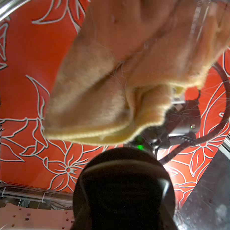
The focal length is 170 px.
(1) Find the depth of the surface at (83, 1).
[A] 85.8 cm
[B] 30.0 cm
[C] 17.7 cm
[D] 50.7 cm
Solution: [D] 50.7 cm
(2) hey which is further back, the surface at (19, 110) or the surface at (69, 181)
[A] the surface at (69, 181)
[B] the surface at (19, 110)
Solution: [A] the surface at (69, 181)
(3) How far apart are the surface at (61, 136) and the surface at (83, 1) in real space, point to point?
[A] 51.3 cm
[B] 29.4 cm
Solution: [A] 51.3 cm
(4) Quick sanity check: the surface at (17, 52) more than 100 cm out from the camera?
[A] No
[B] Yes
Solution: [A] No
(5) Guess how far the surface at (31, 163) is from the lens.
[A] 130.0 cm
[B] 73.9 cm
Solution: [B] 73.9 cm
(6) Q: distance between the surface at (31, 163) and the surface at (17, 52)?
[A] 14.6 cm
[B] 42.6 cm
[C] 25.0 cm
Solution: [B] 42.6 cm
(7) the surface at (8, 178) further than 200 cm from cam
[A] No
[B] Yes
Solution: [A] No
